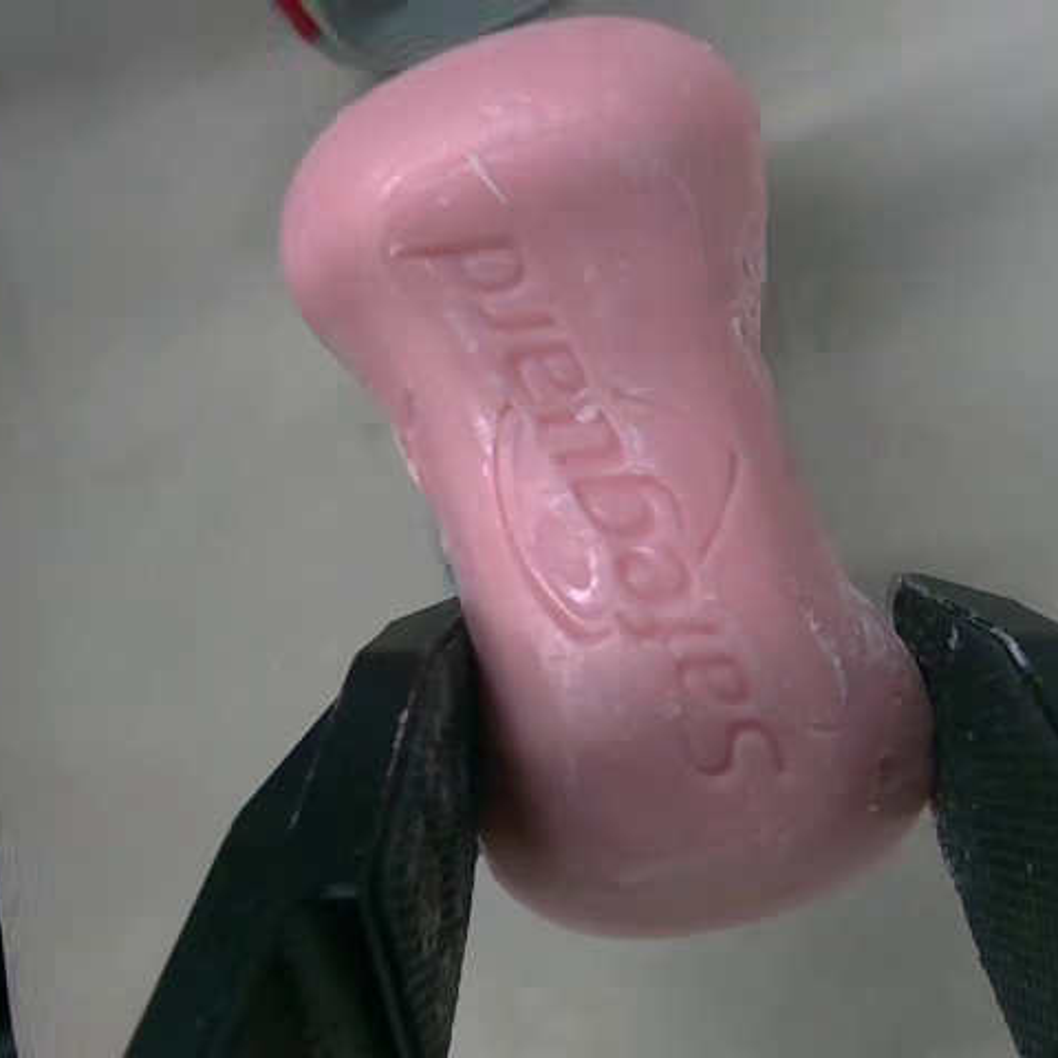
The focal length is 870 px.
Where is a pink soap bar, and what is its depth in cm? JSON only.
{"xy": [523, 243], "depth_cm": 7.5}
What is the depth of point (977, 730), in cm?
7.7
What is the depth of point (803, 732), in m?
0.08
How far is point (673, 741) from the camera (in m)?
0.07
